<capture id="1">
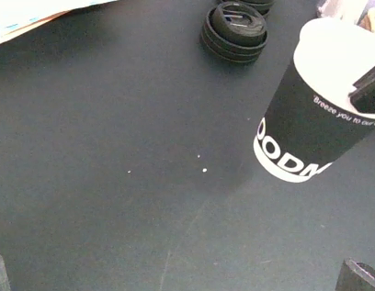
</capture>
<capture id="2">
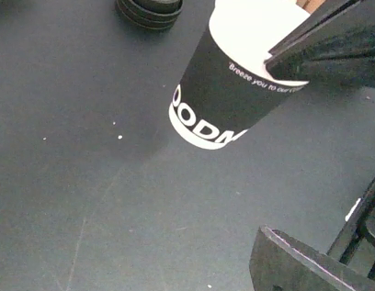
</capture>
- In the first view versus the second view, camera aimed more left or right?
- left
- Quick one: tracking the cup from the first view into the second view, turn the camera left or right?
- left
